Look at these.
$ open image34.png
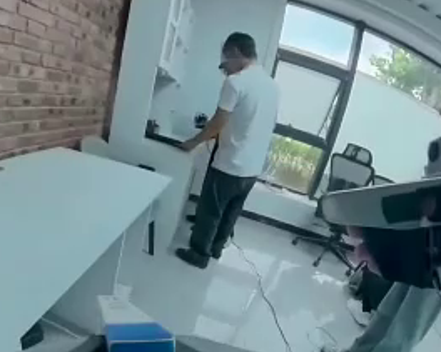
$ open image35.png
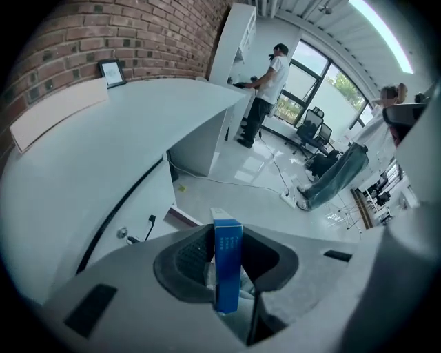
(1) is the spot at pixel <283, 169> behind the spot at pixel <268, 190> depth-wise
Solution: Yes.
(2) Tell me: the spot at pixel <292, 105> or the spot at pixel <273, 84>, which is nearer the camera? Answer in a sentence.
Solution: The spot at pixel <273, 84> is the nearer one.
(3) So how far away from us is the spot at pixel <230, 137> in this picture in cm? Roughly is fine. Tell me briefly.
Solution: Depth: 158 centimeters.
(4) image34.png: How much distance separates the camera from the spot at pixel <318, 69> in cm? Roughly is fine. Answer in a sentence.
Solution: I'd say 297 centimeters.
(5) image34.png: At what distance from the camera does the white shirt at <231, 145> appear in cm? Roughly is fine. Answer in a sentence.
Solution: It's 161 centimeters away.
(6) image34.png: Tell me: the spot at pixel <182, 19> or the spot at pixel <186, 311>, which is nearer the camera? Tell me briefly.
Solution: Going with the spot at pixel <186, 311>.
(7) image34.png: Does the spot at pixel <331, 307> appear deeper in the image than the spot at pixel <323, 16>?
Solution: No.
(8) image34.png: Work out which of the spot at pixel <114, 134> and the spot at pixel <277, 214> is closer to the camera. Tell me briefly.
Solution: Looks like the spot at pixel <114, 134>.
